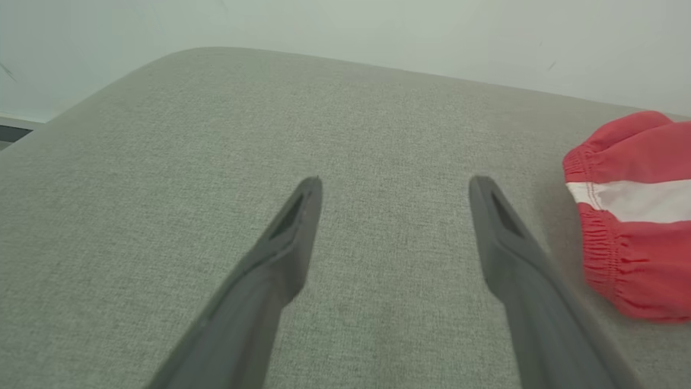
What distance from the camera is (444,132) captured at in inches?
13.06

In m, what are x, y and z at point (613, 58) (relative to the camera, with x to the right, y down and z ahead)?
(0.479, -0.244, 0.589)

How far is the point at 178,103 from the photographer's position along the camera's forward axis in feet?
1.188

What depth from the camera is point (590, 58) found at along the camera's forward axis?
59.6 cm

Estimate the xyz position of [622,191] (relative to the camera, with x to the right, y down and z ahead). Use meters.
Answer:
(0.190, -0.002, 0.231)

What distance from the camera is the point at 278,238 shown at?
0.088 m

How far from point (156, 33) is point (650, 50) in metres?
0.891

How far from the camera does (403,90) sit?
1.340ft

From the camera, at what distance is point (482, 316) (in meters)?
0.204

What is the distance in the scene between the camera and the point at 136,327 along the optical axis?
20.1 centimetres

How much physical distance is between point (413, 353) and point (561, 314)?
14.4 cm

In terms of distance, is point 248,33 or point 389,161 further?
point 248,33

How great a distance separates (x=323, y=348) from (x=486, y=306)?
0.309 feet

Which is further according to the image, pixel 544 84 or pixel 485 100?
pixel 544 84

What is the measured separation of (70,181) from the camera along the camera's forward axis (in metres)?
0.276

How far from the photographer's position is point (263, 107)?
1.175 ft

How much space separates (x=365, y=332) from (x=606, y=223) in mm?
155

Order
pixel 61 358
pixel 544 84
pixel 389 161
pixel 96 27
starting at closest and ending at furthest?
pixel 61 358, pixel 389 161, pixel 544 84, pixel 96 27

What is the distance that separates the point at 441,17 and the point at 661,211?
1.608 feet

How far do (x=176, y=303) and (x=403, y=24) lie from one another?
576mm

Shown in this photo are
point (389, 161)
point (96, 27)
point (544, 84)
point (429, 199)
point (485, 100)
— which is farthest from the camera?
point (96, 27)

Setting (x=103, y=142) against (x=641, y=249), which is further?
(x=103, y=142)

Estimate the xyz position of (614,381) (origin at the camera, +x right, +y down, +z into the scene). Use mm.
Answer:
(40, 28, 51)
